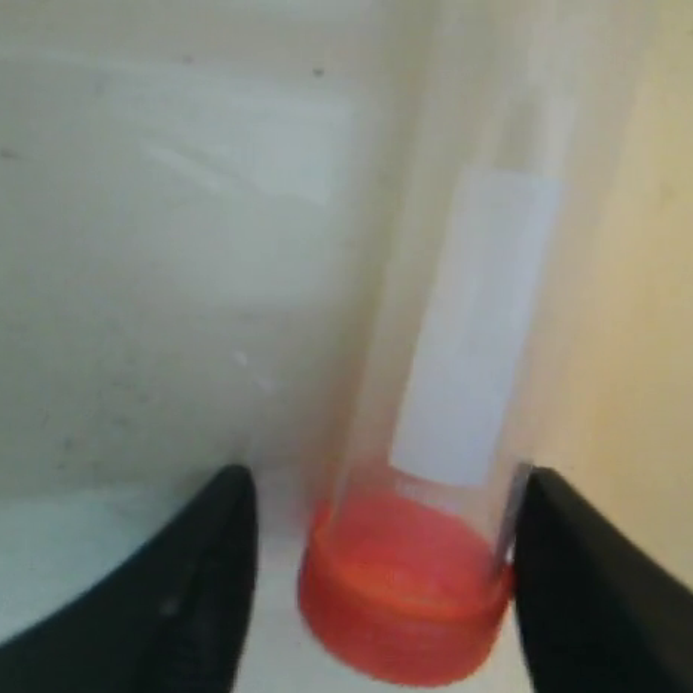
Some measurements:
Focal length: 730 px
gap between jaw tips and the orange-red cap @ column 403, row 610 in mm? Number only.
=> 22
